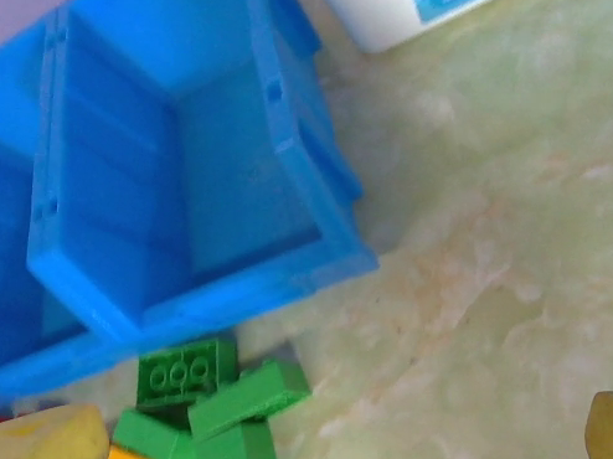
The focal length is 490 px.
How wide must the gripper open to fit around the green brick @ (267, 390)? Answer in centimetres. 2.2 cm
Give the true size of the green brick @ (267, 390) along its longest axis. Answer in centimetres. 6.9 cm
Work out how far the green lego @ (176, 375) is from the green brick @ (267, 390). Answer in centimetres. 8.0 cm
